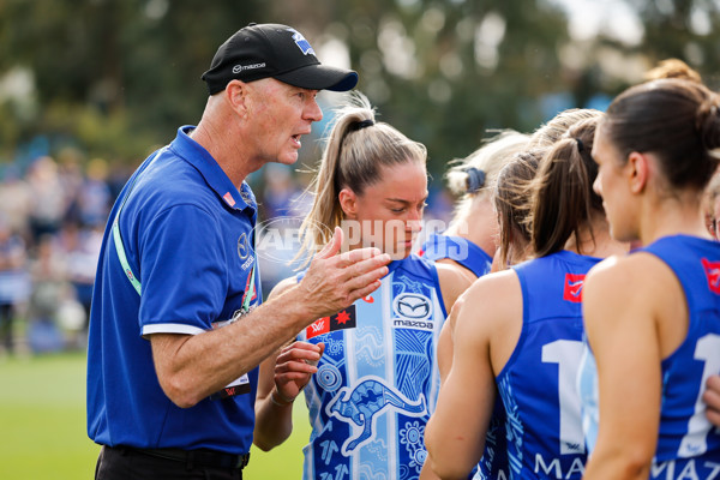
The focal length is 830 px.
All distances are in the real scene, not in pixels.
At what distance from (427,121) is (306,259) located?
21769 mm

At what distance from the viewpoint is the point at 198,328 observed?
275cm

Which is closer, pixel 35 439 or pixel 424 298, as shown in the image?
pixel 424 298

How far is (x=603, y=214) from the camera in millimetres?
2547

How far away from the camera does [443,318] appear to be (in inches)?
135

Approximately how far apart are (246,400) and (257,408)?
0.48 meters

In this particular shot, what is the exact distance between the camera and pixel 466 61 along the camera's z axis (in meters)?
25.4

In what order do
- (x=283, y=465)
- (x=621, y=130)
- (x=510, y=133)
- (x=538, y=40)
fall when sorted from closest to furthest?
(x=621, y=130) → (x=510, y=133) → (x=283, y=465) → (x=538, y=40)

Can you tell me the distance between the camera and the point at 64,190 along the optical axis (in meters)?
18.2

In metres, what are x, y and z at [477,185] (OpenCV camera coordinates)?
(0.59, -0.27, 4.19)

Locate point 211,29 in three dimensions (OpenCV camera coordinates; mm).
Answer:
(-5002, -7108, 28094)

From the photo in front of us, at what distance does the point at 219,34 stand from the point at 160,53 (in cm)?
211

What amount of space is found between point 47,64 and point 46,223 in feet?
51.2

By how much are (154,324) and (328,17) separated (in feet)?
90.3

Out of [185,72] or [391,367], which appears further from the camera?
[185,72]

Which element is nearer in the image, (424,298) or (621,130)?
(621,130)

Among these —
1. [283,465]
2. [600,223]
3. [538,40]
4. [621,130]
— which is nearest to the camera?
[621,130]

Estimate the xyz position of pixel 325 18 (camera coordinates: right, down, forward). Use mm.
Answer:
(-1195, -7738, 29094)

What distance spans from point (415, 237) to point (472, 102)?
21.7 meters

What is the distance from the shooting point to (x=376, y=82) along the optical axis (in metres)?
28.1

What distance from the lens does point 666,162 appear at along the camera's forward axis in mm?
2121

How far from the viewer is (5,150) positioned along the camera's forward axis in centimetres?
2845

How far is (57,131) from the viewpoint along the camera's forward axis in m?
29.3
